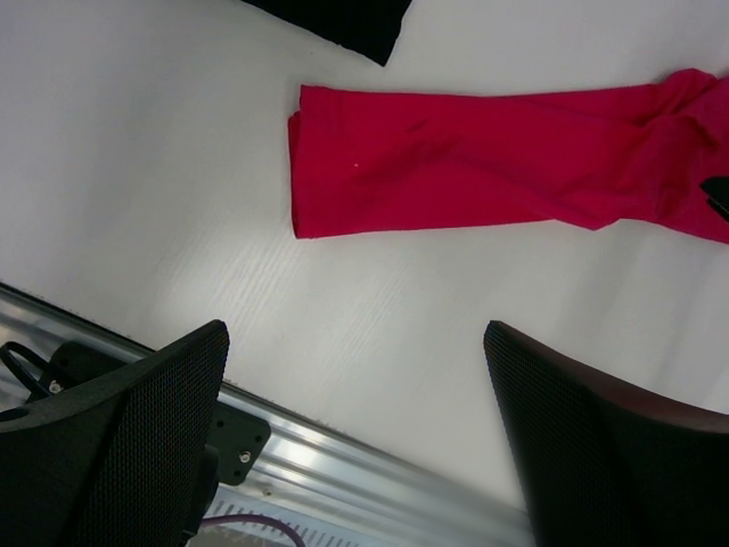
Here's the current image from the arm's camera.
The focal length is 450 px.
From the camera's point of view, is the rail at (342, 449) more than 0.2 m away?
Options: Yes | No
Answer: Yes
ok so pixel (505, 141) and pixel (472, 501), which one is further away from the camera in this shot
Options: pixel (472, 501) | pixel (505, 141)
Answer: pixel (472, 501)
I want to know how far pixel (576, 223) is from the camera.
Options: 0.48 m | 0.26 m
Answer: 0.48 m
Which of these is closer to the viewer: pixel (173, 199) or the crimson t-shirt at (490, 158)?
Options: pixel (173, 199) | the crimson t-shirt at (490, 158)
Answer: pixel (173, 199)
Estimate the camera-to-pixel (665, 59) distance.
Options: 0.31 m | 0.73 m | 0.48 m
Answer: 0.48 m
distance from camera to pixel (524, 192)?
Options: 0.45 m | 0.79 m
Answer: 0.45 m
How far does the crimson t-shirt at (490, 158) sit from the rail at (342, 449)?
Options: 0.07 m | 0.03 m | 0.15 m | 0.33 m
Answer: 0.33 m
